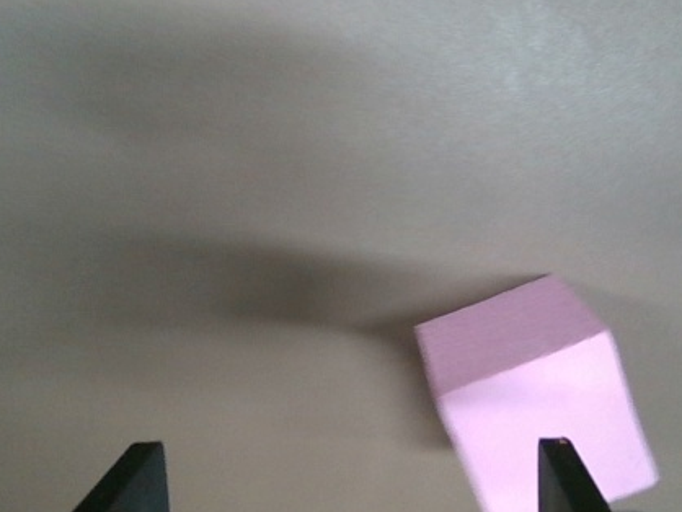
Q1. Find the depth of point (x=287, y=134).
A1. 235 mm

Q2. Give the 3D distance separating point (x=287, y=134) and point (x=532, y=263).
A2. 109 mm

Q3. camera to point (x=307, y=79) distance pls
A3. 229 mm

